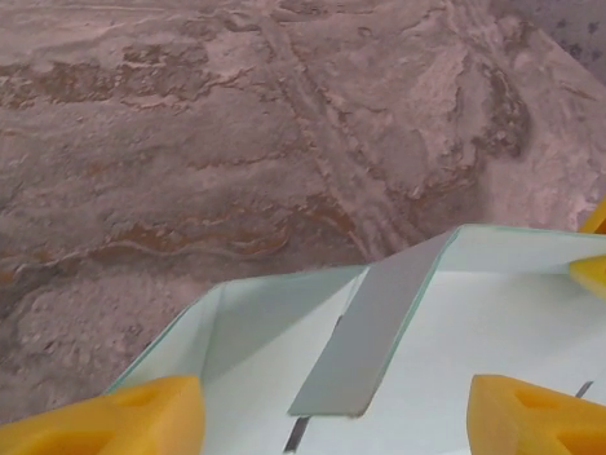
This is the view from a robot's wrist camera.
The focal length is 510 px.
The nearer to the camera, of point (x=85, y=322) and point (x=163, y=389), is point (x=163, y=389).
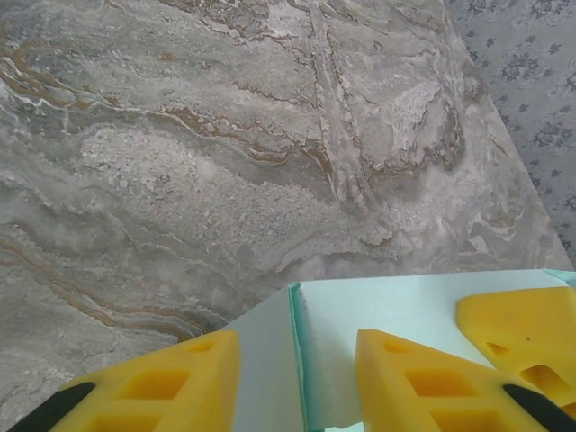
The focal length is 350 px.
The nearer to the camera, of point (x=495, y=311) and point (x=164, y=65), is point (x=495, y=311).
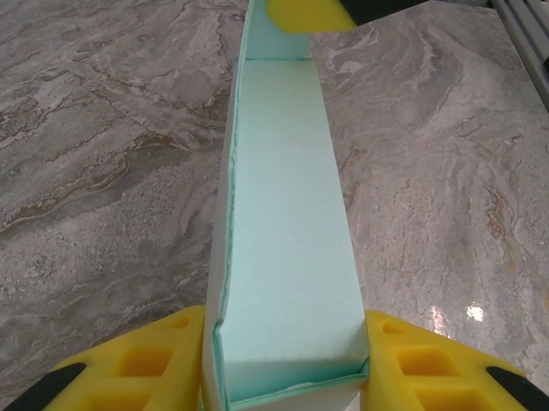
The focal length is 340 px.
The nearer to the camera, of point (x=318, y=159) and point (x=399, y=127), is point (x=318, y=159).
